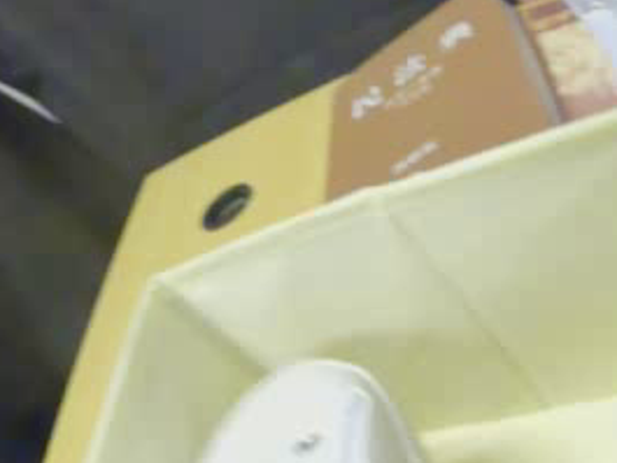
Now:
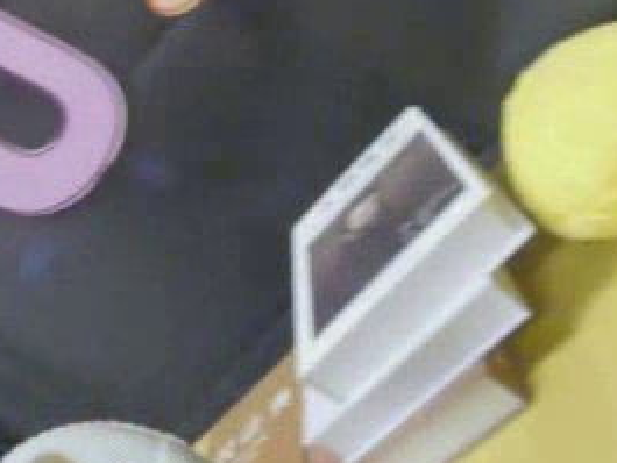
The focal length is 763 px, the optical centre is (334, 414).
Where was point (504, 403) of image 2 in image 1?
out of view
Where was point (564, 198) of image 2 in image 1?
out of view
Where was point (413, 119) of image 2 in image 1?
out of view
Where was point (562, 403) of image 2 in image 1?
out of view
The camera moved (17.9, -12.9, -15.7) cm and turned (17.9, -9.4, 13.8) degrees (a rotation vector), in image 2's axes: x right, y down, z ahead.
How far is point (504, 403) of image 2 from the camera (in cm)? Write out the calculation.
In image 1: out of view, so can't triangulate
Depth by eye ≈ 44.8 cm
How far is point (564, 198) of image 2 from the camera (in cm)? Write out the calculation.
In image 1: out of view, so can't triangulate
Depth by eye ≈ 42.6 cm
